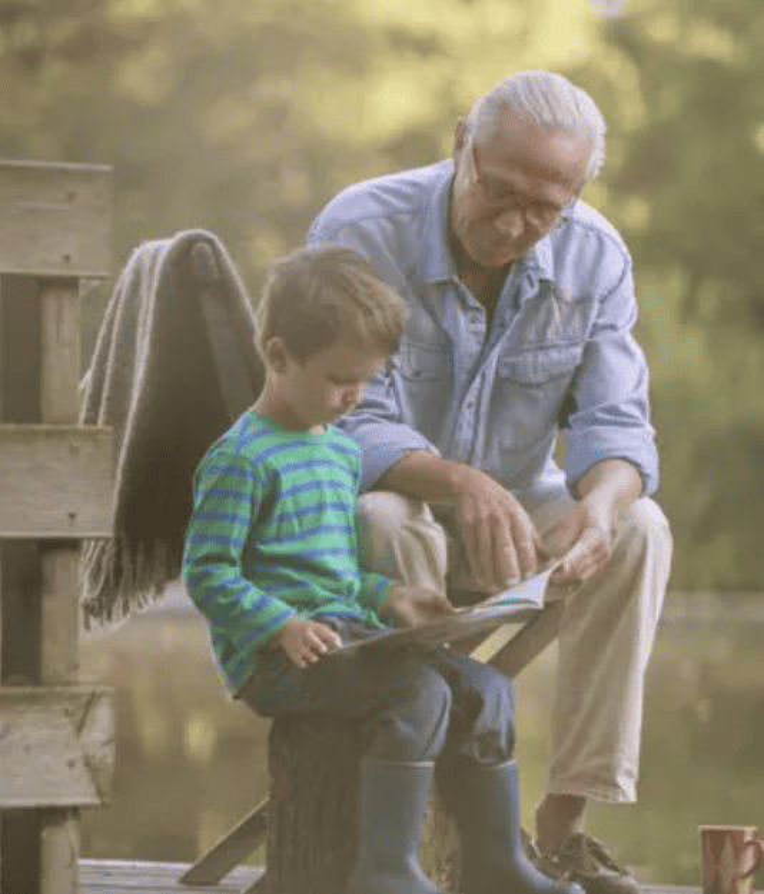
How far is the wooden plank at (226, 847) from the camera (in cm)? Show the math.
Opposite edges: (178, 881), (267, 802)
True size ≈ 19.2 cm
Size in the image = √((267 − 178)² + (881 − 802)²) = 119 px
Focal length ≈ 4330 px
Depth = focal length × true size ÷ size in the image = 4330 × 19.2 ÷ 119 = 698.6 cm
